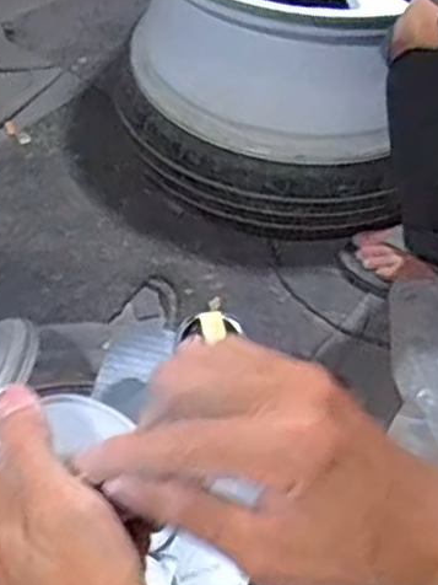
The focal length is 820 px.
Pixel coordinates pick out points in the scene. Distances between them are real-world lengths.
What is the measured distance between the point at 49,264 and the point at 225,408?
2.676ft

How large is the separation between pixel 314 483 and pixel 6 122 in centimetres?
107.1

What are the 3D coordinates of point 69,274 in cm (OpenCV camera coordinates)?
(-19.5, -2.4, 107.5)

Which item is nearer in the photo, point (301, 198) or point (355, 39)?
point (355, 39)

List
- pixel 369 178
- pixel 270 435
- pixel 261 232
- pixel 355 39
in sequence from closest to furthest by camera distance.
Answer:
1. pixel 270 435
2. pixel 355 39
3. pixel 369 178
4. pixel 261 232

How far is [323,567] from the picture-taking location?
0.305 meters

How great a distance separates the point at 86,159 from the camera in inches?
48.20

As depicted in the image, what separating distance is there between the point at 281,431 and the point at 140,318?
0.757 metres

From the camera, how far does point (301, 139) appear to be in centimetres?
101.2

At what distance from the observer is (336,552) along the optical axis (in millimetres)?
304

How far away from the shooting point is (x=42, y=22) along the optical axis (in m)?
1.422

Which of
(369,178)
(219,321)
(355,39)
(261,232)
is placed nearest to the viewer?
(219,321)

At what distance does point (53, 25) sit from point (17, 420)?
123.4 cm

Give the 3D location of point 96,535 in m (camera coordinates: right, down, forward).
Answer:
(-0.043, 0.084, 0.291)

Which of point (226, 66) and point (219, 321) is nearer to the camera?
point (219, 321)

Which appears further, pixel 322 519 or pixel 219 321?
pixel 219 321

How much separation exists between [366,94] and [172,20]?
277mm

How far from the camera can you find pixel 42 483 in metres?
0.295

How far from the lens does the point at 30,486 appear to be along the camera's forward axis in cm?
29.6

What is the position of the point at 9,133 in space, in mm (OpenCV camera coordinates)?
(-318, -241, 1237)

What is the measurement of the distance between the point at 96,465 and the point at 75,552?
0.032 m

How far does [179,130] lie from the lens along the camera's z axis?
103.9 cm

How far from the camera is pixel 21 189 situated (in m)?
1.156
